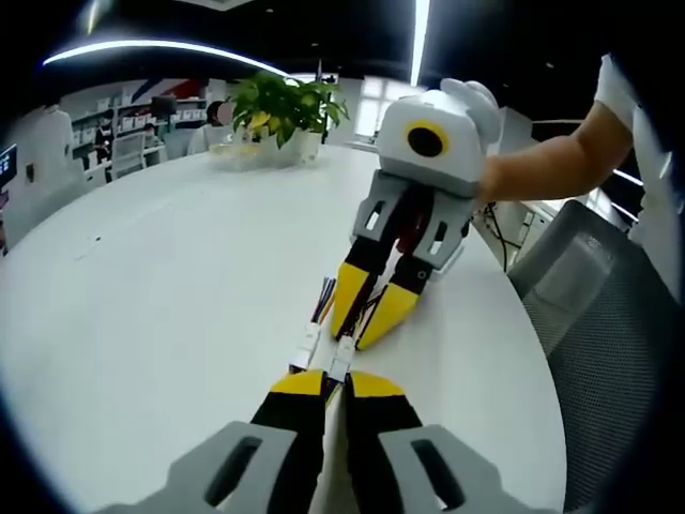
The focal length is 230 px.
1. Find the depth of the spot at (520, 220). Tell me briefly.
The spot at (520, 220) has a depth from the camera of 104.2 inches.
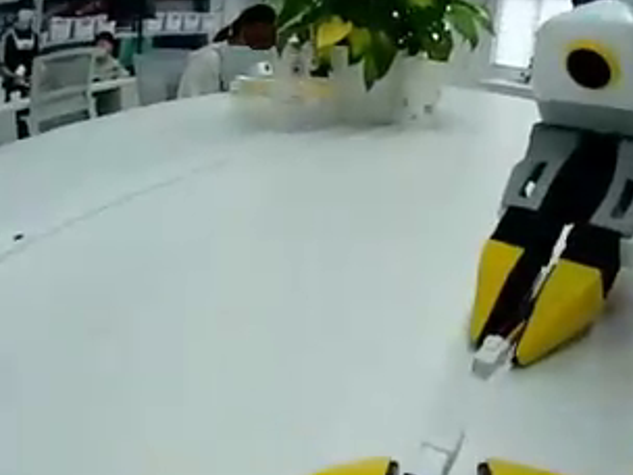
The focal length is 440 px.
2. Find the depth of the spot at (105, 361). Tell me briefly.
The spot at (105, 361) has a depth from the camera of 7.1 inches.
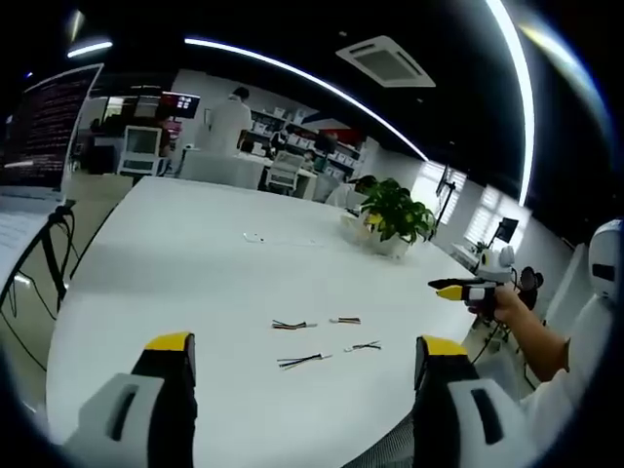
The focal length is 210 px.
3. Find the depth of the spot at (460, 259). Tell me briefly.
The spot at (460, 259) has a depth from the camera of 111.9 inches.
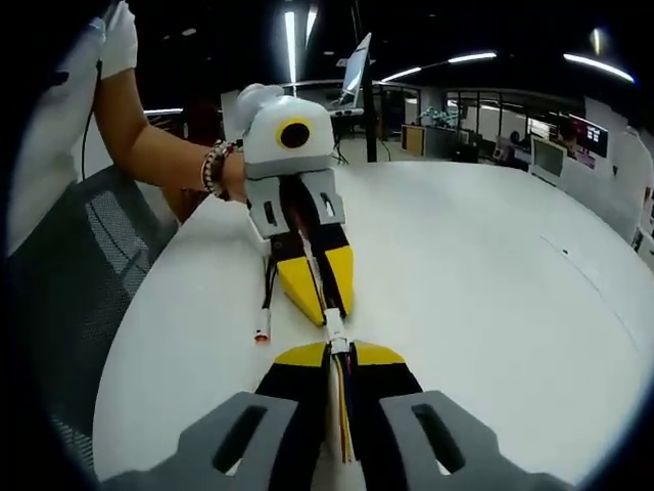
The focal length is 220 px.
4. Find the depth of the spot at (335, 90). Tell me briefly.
The spot at (335, 90) has a depth from the camera of 193.5 inches.
